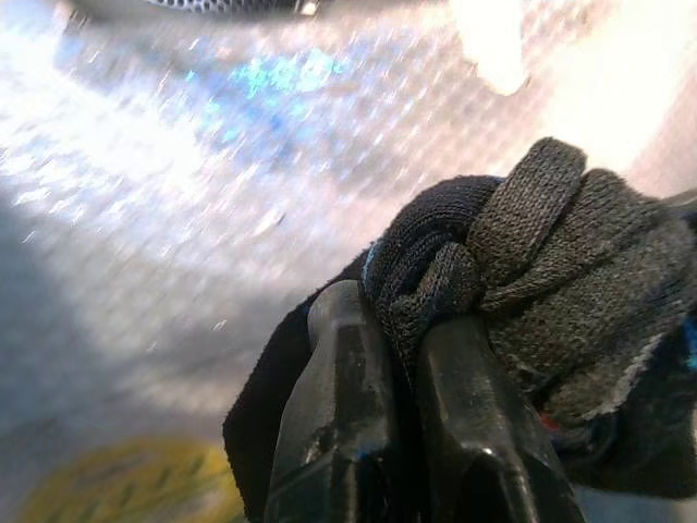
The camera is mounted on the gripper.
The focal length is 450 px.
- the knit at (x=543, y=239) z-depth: 7.4 cm.
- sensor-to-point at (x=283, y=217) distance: 17.1 cm.
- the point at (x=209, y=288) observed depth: 16.5 cm.
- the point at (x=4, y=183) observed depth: 13.0 cm.
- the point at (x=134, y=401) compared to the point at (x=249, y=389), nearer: The point at (x=249, y=389).
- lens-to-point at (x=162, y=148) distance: 14.9 cm.
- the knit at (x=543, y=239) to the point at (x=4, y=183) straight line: 14.8 cm.
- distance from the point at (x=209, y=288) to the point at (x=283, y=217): 3.9 cm.
